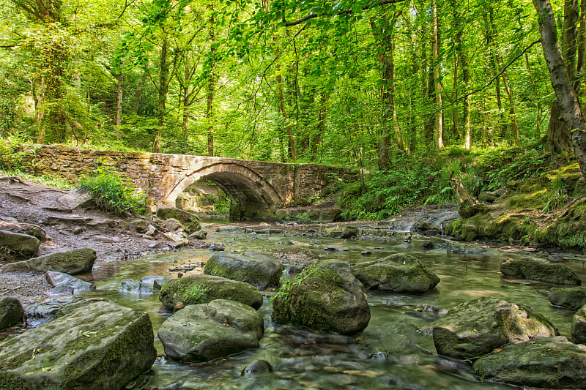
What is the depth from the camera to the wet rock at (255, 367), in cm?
196.4
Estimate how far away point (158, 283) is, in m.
3.727
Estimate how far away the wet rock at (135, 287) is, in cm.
358.4
